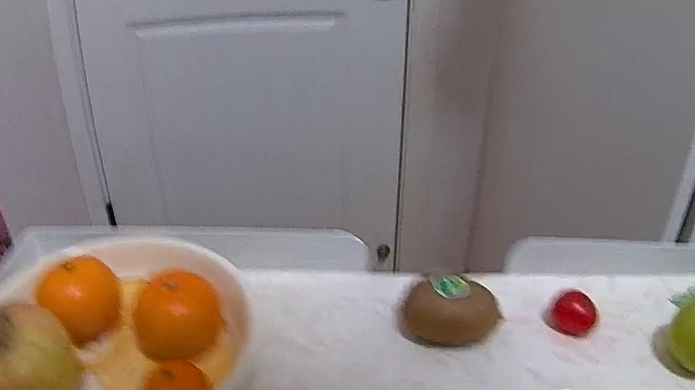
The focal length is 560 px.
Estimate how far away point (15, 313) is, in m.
0.26
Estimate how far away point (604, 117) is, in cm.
59.6
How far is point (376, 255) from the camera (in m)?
1.44
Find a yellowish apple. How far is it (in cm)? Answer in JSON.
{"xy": [20, 364], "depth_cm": 24.3}
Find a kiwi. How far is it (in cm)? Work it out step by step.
Location: (451, 312)
Edges: (399, 312), (501, 312)
Span in the image = 501 - 399 = 102 px
Physical span ≈ 6.4 cm
Distance = focal length * physical span / span in the image = 560 * 6.4 / 102 = 35.1 cm
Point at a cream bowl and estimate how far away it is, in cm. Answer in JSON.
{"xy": [226, 305], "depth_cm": 34.9}
